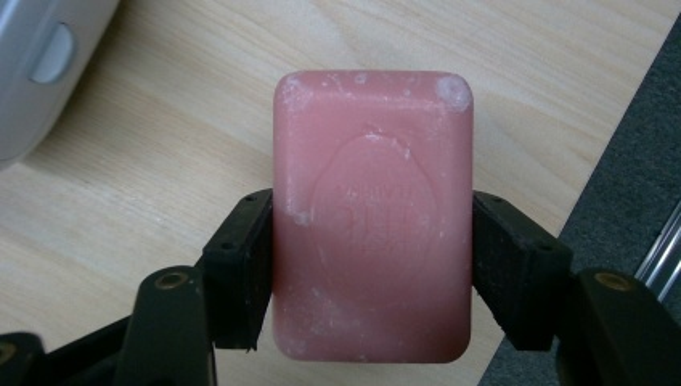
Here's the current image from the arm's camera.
Tell me which of the spot at (363, 327) and the spot at (103, 301) sits nearer to the lens. Answer in JSON.
=> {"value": "spot at (363, 327)"}
What's the 3D distance the point at (40, 65) to the spot at (656, 155) in cm? Answer in JSON.
=> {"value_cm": 104.7}
Along the optical axis, what's the offset from the point at (40, 65) to the spot at (130, 41) in cm? Answer in JSON.
=> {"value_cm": 4.6}
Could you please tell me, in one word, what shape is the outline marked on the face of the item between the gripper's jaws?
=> Oval
I want to know how far the spot at (113, 29) is from the camera. (in cm) Answer in JSON.
=> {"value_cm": 15.1}
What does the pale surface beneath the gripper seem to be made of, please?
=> Wood or wood-effect laminate
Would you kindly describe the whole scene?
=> A black two-jaw gripper is holding a pink bar that looks like soap, with rounded corners and some whitish smudges, above a pale wood-grain surface. Part of a light grey object with a button-like oval shows at the upper left. On the right, beyond the edge of the surface, there is a dark grey area with a clear, shiny object on it.
